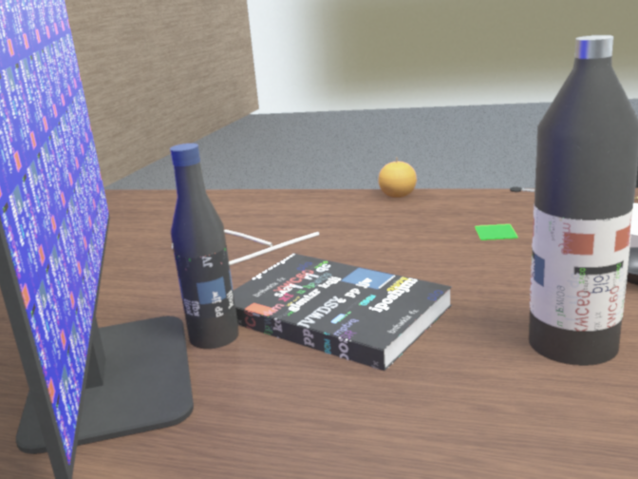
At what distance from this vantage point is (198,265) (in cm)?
71.3

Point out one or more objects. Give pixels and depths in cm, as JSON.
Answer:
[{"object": "bottle", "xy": [583, 212], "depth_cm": 61.3}, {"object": "book", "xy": [341, 308], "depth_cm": 76.7}]

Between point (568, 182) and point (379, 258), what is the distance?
15.00 inches

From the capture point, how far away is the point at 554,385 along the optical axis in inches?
25.36

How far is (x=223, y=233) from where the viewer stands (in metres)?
0.727

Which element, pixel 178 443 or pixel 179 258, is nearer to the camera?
pixel 178 443

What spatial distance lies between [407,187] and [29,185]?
805mm

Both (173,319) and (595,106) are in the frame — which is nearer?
(595,106)

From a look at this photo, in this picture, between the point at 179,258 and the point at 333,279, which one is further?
the point at 333,279

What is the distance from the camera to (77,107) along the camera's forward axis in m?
0.769

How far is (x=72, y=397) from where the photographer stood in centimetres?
47.0

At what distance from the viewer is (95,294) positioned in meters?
0.666

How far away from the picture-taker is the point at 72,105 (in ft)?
2.397

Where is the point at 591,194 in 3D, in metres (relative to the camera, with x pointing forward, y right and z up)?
(0.605, 0.245, 0.040)

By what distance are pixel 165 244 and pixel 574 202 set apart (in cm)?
67.0

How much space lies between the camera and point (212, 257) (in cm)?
71.6

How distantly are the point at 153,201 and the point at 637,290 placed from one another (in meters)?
0.873

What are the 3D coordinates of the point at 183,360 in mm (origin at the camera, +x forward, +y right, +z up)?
(715, -149, -133)
